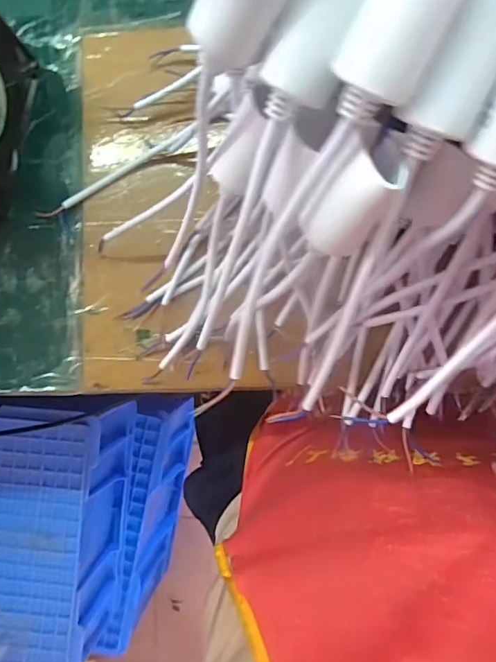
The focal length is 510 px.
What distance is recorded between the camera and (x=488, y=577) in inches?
10.13

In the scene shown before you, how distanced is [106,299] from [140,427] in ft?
1.656

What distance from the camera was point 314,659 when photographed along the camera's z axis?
256 mm

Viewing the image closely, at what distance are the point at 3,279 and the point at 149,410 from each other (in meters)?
0.492

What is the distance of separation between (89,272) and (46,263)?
33mm

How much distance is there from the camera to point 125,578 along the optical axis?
0.822 m

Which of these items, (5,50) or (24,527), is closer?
(5,50)

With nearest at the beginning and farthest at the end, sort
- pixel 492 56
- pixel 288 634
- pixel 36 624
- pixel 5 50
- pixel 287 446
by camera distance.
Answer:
1. pixel 492 56
2. pixel 288 634
3. pixel 5 50
4. pixel 287 446
5. pixel 36 624

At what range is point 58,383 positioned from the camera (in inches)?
14.36

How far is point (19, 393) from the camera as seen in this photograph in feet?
1.204

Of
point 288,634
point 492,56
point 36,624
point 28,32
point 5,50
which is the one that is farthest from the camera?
point 36,624

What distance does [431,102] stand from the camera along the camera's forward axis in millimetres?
163

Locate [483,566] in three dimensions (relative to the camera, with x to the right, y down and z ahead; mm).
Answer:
(118, 117, 264)

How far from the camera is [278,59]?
6.69 inches

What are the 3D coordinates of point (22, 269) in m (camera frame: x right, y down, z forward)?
(-0.164, -0.046, 0.366)

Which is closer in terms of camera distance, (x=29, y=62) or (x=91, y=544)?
(x=29, y=62)

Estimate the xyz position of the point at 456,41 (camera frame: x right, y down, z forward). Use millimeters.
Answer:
(65, -90, 152)

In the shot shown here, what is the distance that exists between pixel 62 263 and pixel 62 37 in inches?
6.70

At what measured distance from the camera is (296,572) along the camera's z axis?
308 millimetres

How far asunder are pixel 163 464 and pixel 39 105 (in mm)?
613

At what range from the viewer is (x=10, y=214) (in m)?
0.367

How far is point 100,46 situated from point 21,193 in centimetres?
12.3

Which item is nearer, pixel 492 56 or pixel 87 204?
pixel 492 56
